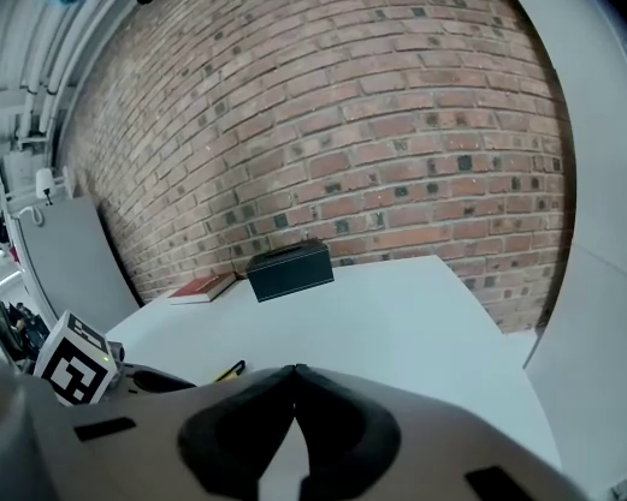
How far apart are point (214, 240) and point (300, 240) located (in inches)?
13.00

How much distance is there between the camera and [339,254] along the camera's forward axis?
0.536m

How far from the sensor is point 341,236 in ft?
1.704

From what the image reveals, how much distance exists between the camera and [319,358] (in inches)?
8.92

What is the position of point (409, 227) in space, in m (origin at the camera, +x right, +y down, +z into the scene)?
(0.259, -0.065, 0.467)

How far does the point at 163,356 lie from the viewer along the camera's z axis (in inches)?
11.17

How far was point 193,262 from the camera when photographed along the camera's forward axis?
0.681 m

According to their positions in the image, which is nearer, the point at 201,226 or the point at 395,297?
the point at 395,297

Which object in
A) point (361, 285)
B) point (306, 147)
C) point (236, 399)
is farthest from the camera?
point (306, 147)

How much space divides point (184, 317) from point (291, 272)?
0.363 meters

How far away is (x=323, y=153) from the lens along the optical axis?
0.457 m

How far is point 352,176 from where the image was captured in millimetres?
461

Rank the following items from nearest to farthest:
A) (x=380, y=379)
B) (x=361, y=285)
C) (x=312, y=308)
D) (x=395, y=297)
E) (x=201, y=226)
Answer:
(x=380, y=379) < (x=395, y=297) < (x=312, y=308) < (x=361, y=285) < (x=201, y=226)

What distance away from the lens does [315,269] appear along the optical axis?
1.397 feet

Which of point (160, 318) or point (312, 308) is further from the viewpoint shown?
point (160, 318)

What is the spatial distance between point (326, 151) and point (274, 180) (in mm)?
163

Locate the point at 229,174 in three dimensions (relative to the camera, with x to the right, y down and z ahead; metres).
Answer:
(-0.260, -0.245, 0.526)

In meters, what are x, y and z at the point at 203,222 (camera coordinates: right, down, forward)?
(-0.400, -0.111, 0.604)

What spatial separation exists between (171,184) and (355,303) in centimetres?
76.6

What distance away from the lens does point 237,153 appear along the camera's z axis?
0.498m

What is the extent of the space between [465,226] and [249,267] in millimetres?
576

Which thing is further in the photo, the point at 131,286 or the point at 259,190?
the point at 131,286

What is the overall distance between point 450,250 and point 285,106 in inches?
23.43
